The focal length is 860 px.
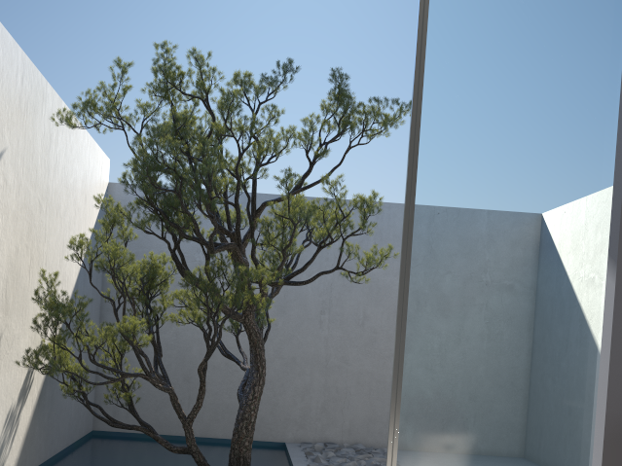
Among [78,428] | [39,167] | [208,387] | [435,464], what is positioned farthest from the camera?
[208,387]

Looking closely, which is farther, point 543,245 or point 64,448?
point 64,448

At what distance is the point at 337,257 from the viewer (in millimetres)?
9672

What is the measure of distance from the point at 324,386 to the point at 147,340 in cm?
398

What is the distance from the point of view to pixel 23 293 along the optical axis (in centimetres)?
614

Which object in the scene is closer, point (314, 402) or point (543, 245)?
point (543, 245)

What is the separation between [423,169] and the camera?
3.83 m

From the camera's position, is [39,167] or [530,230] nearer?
[530,230]

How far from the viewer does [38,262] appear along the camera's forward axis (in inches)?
258

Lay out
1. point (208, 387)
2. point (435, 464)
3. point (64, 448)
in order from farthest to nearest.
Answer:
1. point (208, 387)
2. point (64, 448)
3. point (435, 464)

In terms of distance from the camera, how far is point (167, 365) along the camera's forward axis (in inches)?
370

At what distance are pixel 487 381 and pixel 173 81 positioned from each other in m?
3.34

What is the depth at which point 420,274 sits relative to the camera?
12.4 ft

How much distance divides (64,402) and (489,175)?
5.22 metres

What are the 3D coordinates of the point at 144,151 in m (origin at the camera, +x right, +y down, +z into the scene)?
(-1.12, -0.54, 5.87)

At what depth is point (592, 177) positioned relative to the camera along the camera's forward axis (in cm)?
389

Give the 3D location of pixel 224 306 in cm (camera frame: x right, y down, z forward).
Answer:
(-67, 57, 659)

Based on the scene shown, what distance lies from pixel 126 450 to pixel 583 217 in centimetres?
574

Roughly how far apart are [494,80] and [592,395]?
4.72 ft

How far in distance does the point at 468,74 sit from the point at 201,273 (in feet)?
9.29

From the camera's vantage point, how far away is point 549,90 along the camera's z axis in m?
3.91

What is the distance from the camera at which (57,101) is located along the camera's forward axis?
701cm

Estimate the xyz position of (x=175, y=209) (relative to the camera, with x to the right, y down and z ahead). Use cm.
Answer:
(-91, -15, 584)
